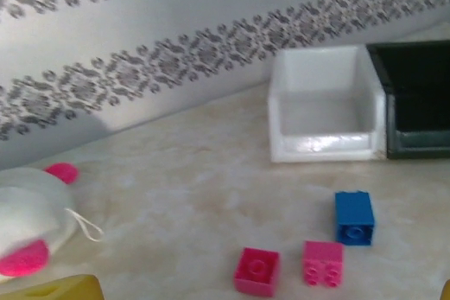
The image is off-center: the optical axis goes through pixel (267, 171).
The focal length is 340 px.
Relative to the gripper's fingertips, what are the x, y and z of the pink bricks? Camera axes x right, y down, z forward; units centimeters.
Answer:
[-0.8, 4.7, 18.3]
